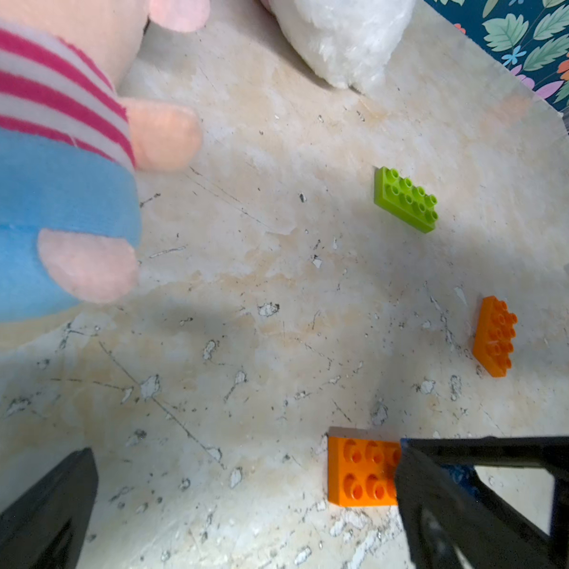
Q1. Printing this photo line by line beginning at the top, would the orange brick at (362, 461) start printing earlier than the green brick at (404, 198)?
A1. no

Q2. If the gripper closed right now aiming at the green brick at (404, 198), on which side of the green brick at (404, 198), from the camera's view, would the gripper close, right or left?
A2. left

